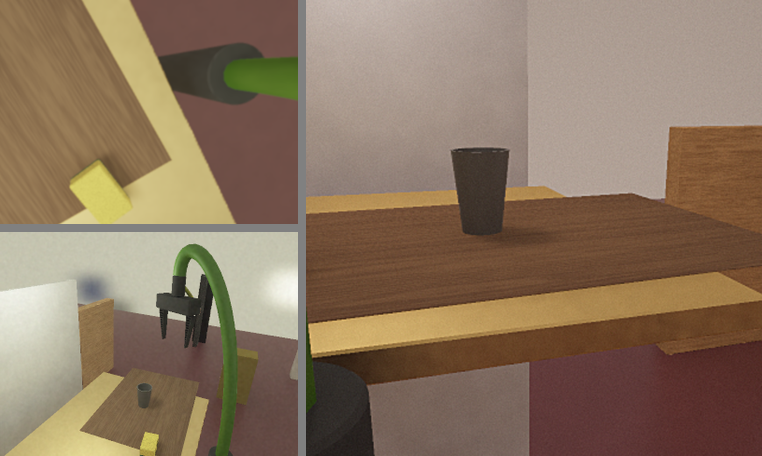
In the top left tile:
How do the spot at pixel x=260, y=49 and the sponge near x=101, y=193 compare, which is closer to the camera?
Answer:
The sponge near x=101, y=193 is the nearer one.
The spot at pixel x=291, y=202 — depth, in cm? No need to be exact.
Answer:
Roughly 163 cm from the viewpoint.
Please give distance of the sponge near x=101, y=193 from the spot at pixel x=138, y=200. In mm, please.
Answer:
Looks like 79 mm.
